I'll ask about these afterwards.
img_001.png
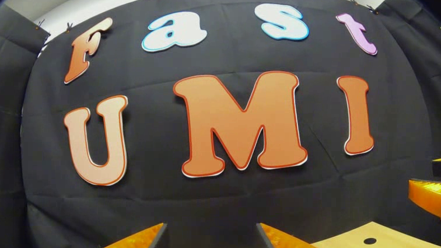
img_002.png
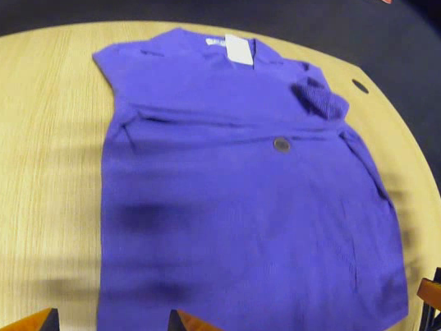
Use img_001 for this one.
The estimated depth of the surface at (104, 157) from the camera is 56 cm.
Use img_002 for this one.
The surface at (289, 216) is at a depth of 29 cm.
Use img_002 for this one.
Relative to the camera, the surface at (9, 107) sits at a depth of 28 cm.
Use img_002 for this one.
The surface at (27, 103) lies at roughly 29 cm from the camera.
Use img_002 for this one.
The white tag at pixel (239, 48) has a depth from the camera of 51 cm.
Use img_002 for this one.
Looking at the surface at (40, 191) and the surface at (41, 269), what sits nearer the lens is the surface at (41, 269).
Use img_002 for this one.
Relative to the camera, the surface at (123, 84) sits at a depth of 34 cm.
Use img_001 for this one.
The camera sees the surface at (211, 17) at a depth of 65 cm.
